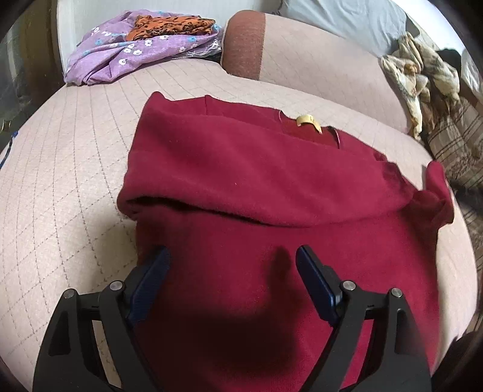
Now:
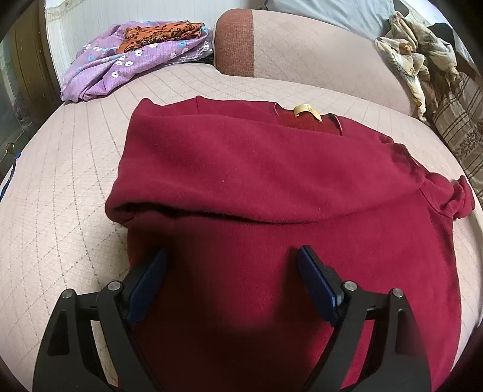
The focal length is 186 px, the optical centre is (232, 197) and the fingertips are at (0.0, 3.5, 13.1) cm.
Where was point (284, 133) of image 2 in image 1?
[287, 141]
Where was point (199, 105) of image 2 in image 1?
[208, 105]
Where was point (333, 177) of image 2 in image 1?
[329, 187]
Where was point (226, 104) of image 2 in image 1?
[234, 107]
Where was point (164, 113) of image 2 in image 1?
[175, 109]
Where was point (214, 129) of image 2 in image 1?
[225, 131]
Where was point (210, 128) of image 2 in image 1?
[221, 129]
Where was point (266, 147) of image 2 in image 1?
[271, 154]
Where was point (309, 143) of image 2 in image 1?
[310, 153]
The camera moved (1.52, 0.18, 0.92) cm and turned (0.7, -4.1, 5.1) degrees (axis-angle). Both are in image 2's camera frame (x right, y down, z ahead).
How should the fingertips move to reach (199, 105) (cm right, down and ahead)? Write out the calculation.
Match in image 1: (208, 105)
Lens distortion: noticeable, but triangulation still works here
Corrected for the turn = (208, 105) rotated by (-0.7, 4.1, -5.1) degrees = (214, 110)
Disparity in x = 214 - 199 = 15 px
Pixels from centre = 214 - 232 = -18 px
Depth = (focal length × move right - pixels from centre × move ahead) / disparity = (186 × 1.52 - (-18) × 0.92) / 15 = (282.72 - (-16.56)) / 15 = 299.28 / 15 = 20.0 cm
Right of the camera ≈ -3.8 cm
Down from the camera ≈ -10.9 cm
From the fingertips = (right, down, depth) - fingertips = (-3.8, -10.9, 20.0) - (0.0, 3.5, 13.1) = (-3.8, -14.4, 6.9) cm
If I closed now, would that point be between the fingertips? no
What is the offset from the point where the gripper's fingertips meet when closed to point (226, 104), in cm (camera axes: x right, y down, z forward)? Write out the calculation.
Match in image 1: (234, 107)
Lens distortion: small
Corrected for the turn = (234, 107) rotated by (-0.7, 4.1, -5.1) degrees = (239, 109)
Disparity in x = 239 - 226 = 13 px
Pixels from centre = 239 - 232 = 7 px
Depth = (focal length × move right - pixels from centre × move ahead) / disparity = (186 × 1.52 - 7 × 0.92) / 13 = (282.72 - 6.44) / 13 = 276.28 / 13 = 21.3 cm
Right of the camera ≈ -0.6 cm
Down from the camera ≈ -11.6 cm
From the fingertips = (right, down, depth) - fingertips = (-0.6, -11.6, 21.3) - (0.0, 3.5, 13.1) = (-0.6, -15.1, 8.2) cm
If I closed now, would that point be between the fingertips? no
